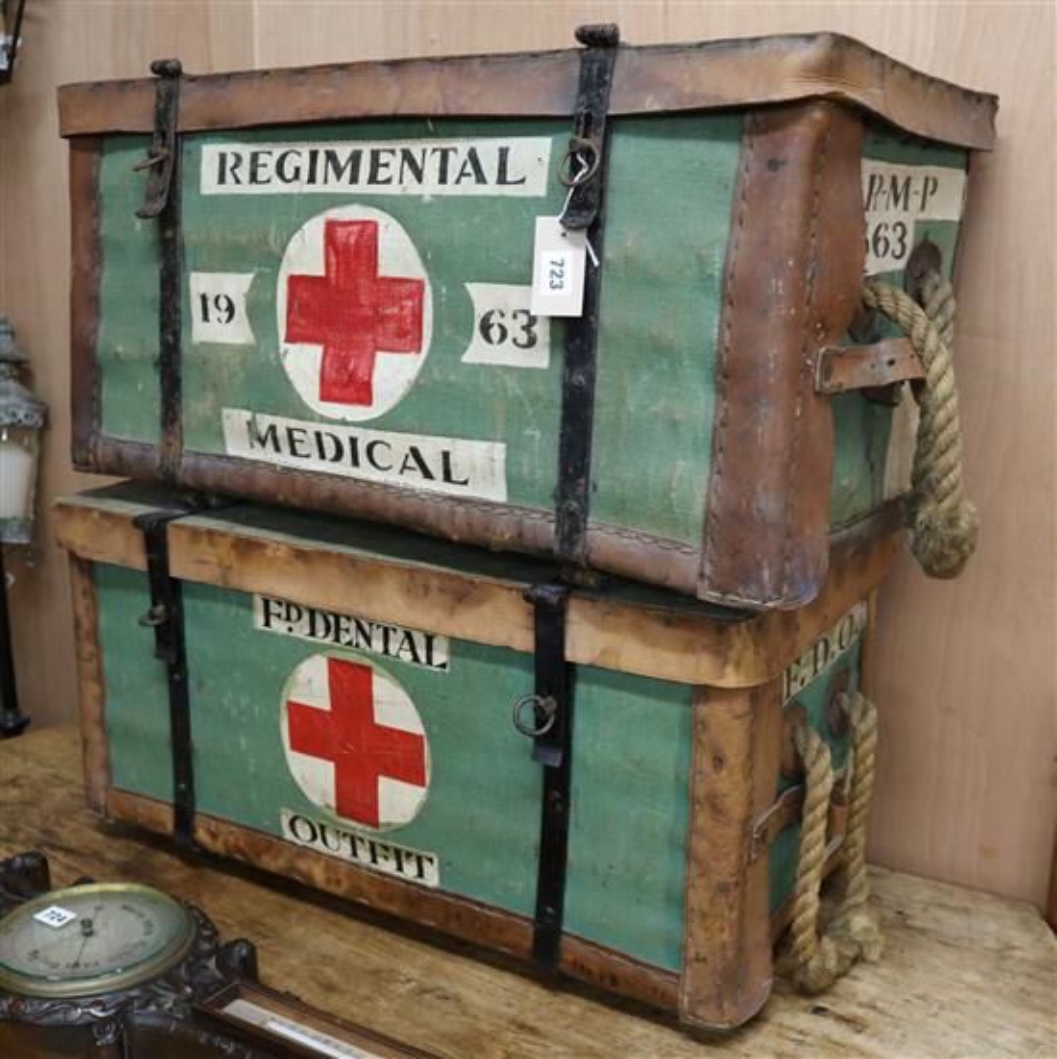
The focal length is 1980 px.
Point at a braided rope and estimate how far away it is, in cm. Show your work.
Pixel: (936, 427)
Edges: (925, 281), (948, 577)
Span in pixels = √((948 − 925)² + (577 − 281)²) = 297 px
Actual span ≈ 25.6 cm
Distance = focal length × actual span ÷ span in pixels = 1980 × 25.6 ÷ 297 = 170.7 cm
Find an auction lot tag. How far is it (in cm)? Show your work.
Pixel: (558, 270)
Edges: (558, 218), (558, 316)
Span in pixels = 316 − 218 = 98 px
Actual span ≈ 8.0 cm
Distance = focal length × actual span ÷ span in pixels = 1980 × 8.0 ÷ 98 = 161.6 cm
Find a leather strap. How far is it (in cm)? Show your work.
Pixel: (172, 252)
Edges: (164, 60), (172, 479)
Span in pixels = √((172 − 164)² + (479 − 60)²) = 419 px
Actual span ≈ 39.4 cm
Distance = focal length × actual span ÷ span in pixels = 1980 × 39.4 ÷ 419 = 186.2 cm
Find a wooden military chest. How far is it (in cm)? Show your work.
Pixel: (437, 335)
Edges: (75, 281), (944, 266)
Span in pixels = √((944 − 75)² + (281 − 266)²) = 869 px
Actual span ≈ 73.4 cm
Distance = focal length × actual span ÷ span in pixels = 1980 × 73.4 ÷ 869 = 167.2 cm
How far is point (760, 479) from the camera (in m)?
1.55
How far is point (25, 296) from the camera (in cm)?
249.5
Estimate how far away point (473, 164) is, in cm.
166.2
